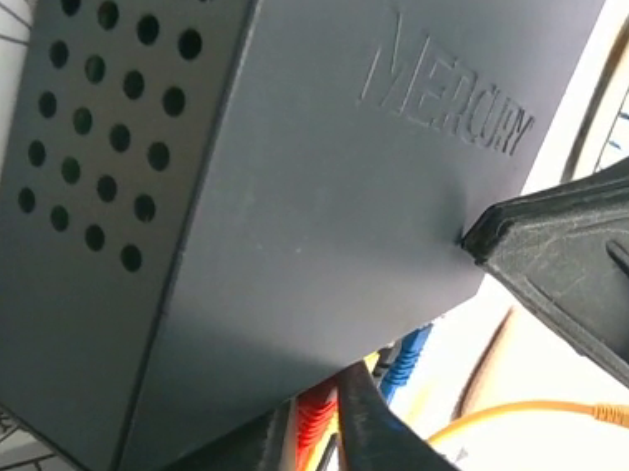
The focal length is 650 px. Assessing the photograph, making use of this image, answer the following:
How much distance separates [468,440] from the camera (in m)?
0.535

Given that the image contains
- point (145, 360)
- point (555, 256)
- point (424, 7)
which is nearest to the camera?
point (145, 360)

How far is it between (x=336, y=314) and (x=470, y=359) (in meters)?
0.370

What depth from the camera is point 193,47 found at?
59 millimetres

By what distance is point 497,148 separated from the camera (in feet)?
0.479

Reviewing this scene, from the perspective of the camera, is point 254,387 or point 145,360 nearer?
point 145,360

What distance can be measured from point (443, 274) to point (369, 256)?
55 millimetres

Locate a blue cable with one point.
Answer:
(407,355)

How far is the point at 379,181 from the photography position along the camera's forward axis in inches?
3.78

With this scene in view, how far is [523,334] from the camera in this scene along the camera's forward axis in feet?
1.701

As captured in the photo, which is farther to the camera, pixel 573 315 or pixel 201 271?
pixel 573 315

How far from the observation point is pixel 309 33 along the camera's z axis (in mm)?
64

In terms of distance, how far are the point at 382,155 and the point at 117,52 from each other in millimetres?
43

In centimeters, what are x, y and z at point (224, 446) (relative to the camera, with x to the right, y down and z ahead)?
(-1.2, 2.9, 8.7)

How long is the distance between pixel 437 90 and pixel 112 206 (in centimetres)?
5.7

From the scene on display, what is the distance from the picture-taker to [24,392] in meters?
0.068

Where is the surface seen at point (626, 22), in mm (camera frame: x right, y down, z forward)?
(200, -136, 423)

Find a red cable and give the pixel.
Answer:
(317, 417)

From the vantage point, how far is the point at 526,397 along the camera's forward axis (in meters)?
0.502
